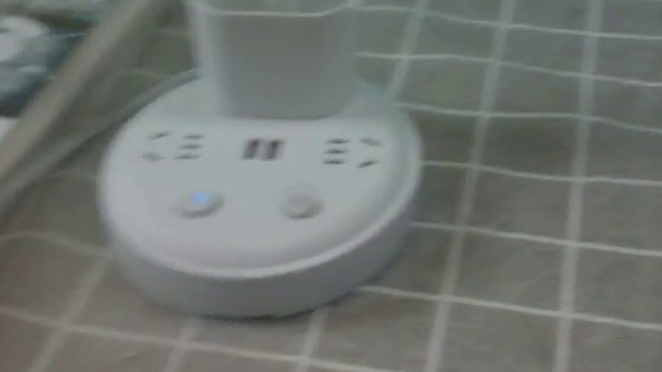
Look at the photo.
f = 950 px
point (644, 90) camera range: 18.7 inches
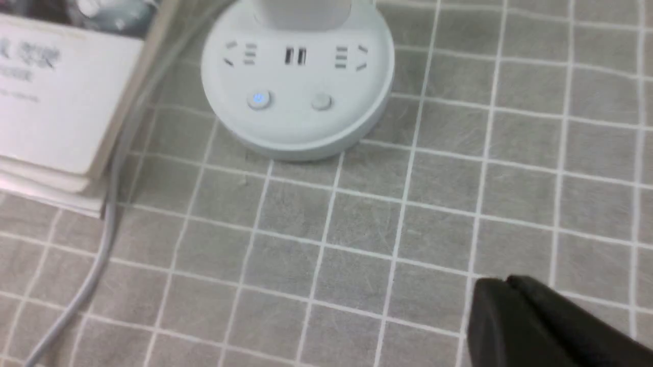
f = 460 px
point (383, 202) camera range: 12.5 inches
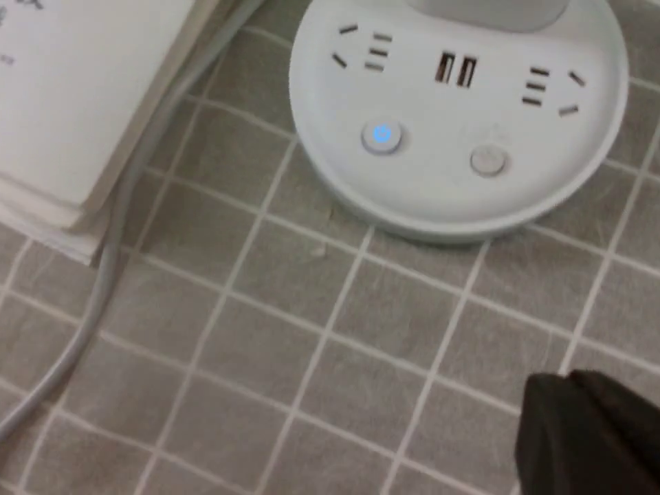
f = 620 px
point (632, 24) camera range: 10.9 inches
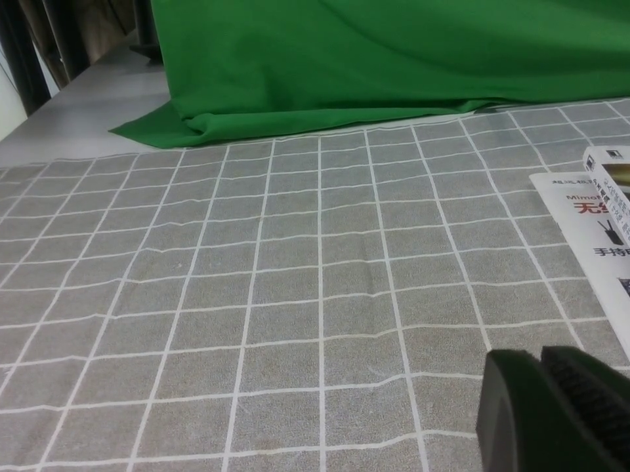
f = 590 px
point (594, 353) camera range: 12.6 inches
